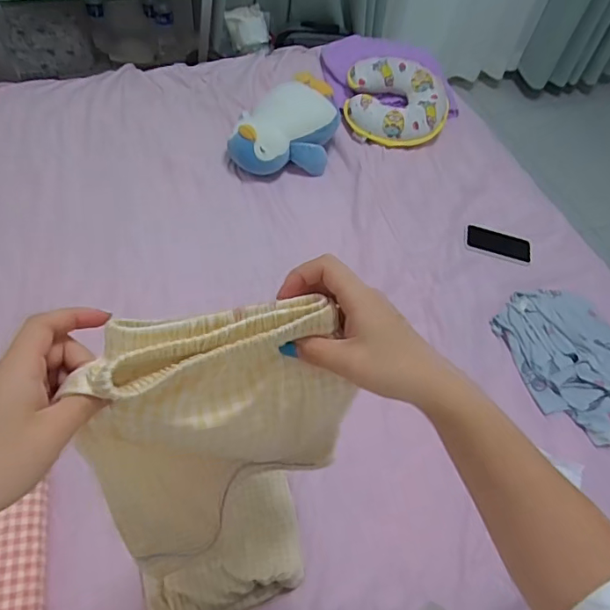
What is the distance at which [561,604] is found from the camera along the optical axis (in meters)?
0.316

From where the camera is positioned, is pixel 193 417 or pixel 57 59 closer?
pixel 193 417

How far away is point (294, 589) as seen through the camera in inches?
27.98

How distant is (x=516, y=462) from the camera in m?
0.317

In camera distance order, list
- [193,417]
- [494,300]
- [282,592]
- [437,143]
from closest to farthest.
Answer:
[193,417] < [282,592] < [494,300] < [437,143]

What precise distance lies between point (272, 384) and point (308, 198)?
88.4 cm

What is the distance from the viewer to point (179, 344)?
0.299 m

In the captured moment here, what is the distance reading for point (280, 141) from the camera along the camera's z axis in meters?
1.143

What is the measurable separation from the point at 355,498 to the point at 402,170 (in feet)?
2.676

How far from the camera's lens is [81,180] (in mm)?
1165

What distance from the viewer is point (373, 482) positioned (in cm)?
81.4

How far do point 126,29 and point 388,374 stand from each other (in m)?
1.866

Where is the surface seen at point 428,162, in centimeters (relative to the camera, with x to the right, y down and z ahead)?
(32.0, -37.0, 129.4)

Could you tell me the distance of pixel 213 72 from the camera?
1433mm

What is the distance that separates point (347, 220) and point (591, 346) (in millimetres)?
567

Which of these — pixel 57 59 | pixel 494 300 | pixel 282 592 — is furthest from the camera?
pixel 57 59

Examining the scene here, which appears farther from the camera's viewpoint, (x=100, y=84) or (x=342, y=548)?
(x=100, y=84)

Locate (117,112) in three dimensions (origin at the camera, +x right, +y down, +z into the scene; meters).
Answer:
(-0.491, -0.503, 1.309)

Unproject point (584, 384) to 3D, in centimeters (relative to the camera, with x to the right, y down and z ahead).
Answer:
(52.1, 14.8, 93.0)

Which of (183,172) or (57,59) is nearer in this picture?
(183,172)

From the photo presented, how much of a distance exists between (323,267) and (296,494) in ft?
1.820

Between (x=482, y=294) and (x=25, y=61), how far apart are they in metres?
1.653

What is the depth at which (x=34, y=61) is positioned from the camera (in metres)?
1.658
